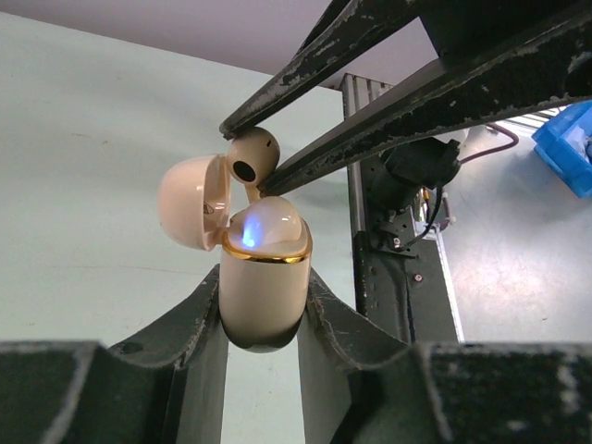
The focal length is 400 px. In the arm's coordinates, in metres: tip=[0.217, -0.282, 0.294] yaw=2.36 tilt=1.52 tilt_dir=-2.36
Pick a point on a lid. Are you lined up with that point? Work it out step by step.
Lid: pixel (194, 182)
Spot straight below the gripper: (265, 273)
Offset right in the image: about -0.028 m
Offset up in the image: about -0.013 m, after correcting for the viewing angle (in raw pixels, the point is above the landing spot)
Image right, in the arm's axes = (cos(yaw), sin(yaw)) = (cos(2.36), sin(2.36)) = (-0.710, 0.704)
Image up, in the arm's axes = (-sin(yaw), cos(yaw)) = (-0.704, -0.710)
Move = offset right * image right + offset up * image up = -0.028 * (-0.710, 0.704) + (-0.013) * (-0.704, -0.710) = (0.029, -0.010) m
Target = tip + move = (0.217, -0.282) + (0.029, -0.010) = (0.246, -0.292) m
Length of the move = sqrt(0.029^2 + (-0.010)^2) = 0.031 m
Lined up (within 0.02 m)? 0.031 >= 0.02, so no
